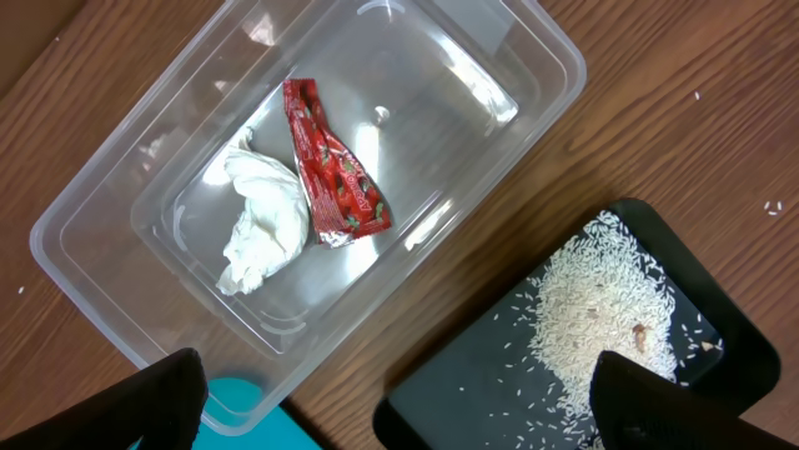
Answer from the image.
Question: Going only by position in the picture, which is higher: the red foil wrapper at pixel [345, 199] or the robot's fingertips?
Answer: the red foil wrapper at pixel [345, 199]

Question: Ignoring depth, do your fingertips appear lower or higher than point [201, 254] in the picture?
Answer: lower

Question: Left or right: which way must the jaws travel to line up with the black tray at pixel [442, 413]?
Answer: right

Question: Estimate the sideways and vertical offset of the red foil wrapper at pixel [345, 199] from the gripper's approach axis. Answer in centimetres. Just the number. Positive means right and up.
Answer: (-4.1, -4.3)

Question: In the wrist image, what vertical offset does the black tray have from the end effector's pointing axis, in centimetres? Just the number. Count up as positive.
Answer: -22.7

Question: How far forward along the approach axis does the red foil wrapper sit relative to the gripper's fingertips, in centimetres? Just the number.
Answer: 22.2

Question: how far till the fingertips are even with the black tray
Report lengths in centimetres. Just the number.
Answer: 18.1

